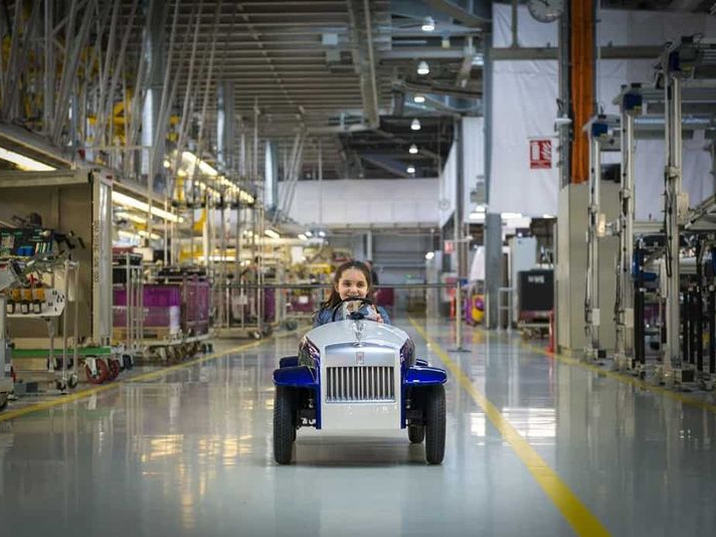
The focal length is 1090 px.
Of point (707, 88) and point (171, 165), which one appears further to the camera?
point (171, 165)

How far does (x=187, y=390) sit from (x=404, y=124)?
115 ft

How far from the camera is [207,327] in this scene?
60.8 ft

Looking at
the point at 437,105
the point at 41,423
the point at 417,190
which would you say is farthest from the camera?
the point at 417,190

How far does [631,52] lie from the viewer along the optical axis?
2456 cm

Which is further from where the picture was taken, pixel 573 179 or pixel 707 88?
pixel 573 179

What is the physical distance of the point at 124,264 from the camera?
14.3 m

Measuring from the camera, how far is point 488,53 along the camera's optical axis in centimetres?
2855

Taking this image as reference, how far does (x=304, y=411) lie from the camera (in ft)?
21.0

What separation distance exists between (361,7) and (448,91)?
36.4ft

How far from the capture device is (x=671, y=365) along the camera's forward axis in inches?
469

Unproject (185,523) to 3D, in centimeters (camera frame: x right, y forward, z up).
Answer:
(-74, 463, -109)

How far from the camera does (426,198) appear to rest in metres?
53.0

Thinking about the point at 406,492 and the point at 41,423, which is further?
the point at 41,423

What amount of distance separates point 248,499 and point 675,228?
7753mm

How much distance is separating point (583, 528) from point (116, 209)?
17.0m

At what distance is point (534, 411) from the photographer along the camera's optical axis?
9.47 metres

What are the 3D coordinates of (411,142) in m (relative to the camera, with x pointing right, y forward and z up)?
(2.54, 51.36, 5.96)

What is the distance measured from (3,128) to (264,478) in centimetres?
820

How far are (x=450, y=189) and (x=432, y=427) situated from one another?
37.7 metres

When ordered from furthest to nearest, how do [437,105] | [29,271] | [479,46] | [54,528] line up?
[437,105] > [479,46] > [29,271] > [54,528]

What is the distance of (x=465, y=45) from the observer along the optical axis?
98.3 ft

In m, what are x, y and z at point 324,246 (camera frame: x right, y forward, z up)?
(-1.38, 44.37, 0.88)
